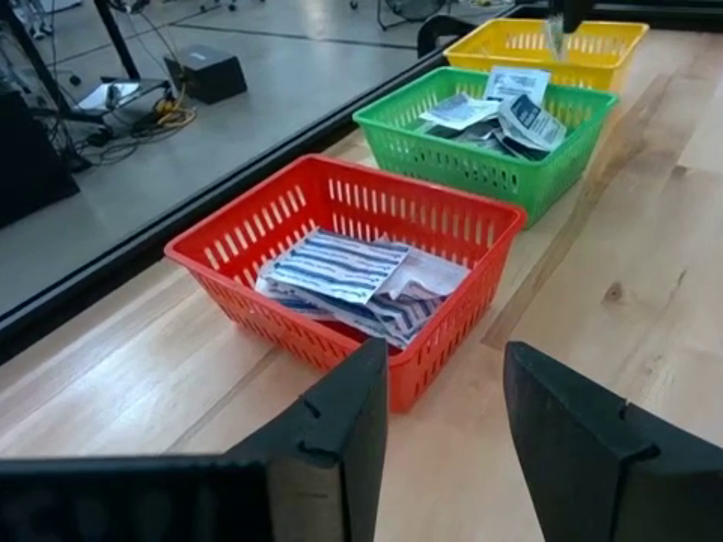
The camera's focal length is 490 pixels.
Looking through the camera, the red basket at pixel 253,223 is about 11.5 inches away.
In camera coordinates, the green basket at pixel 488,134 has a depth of 12.8 inches.
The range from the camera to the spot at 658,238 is 11.4 inches.
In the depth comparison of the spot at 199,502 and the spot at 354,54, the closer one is the spot at 199,502.
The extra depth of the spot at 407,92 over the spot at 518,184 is 3.4 inches.
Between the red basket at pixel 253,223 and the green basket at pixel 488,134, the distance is 6.5 inches.
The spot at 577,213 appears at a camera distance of 12.7 inches.
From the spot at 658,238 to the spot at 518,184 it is 3.8 inches.
